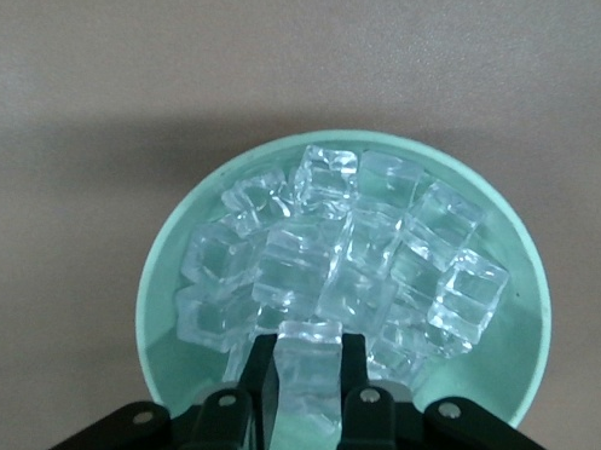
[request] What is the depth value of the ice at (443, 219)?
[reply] 0.160 m.
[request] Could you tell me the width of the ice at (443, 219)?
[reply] 0.021 m.
